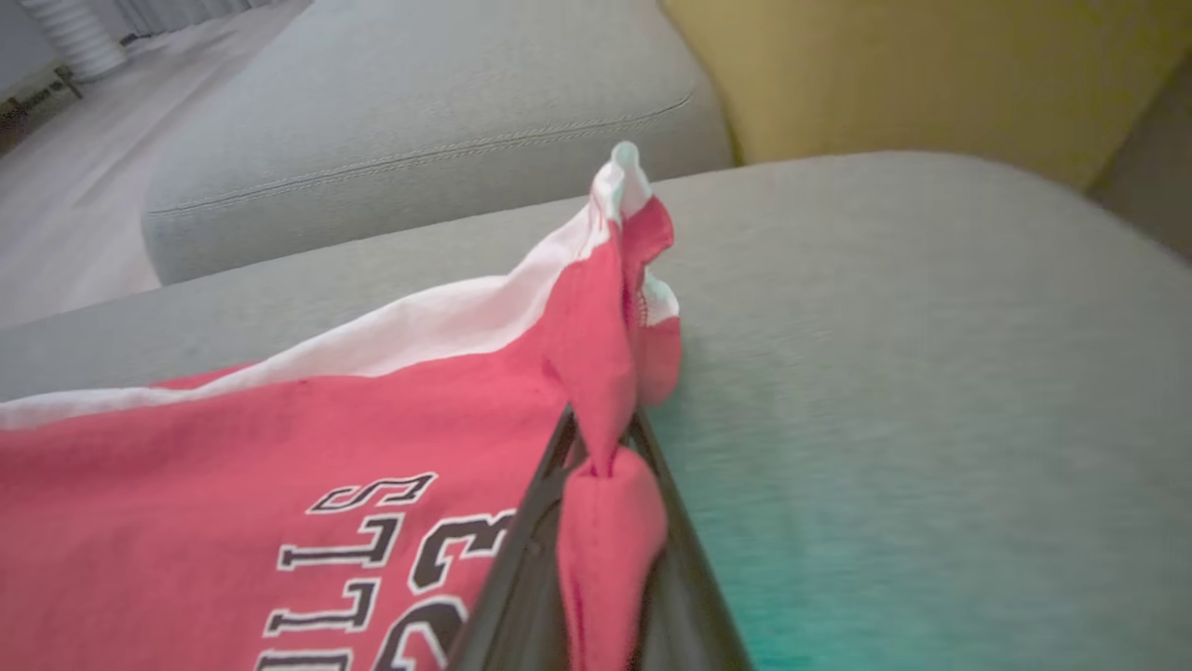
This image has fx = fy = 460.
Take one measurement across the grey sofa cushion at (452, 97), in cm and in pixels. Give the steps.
Actual size ≈ 50.2 cm
Opposite edges: (162, 158), (687, 49)
Size in pixels = √((687 - 162)² + (158 - 49)²) = 536 px
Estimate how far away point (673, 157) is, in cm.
39.4
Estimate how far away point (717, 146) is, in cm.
40.0
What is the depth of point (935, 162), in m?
0.237
